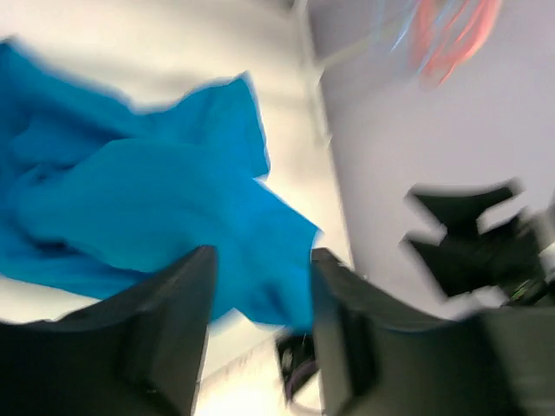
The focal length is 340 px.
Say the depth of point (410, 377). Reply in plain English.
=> In camera coordinates, point (410, 377) has a depth of 1.9 in.
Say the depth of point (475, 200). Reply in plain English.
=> In camera coordinates, point (475, 200) has a depth of 15.8 in.
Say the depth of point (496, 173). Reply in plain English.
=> In camera coordinates, point (496, 173) has a depth of 27.0 in.
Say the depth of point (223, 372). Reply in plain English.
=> In camera coordinates, point (223, 372) has a depth of 20.4 in.
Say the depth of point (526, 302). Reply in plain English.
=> In camera coordinates, point (526, 302) has a depth of 12.9 in.
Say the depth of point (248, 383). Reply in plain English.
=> In camera coordinates, point (248, 383) has a depth of 21.7 in.
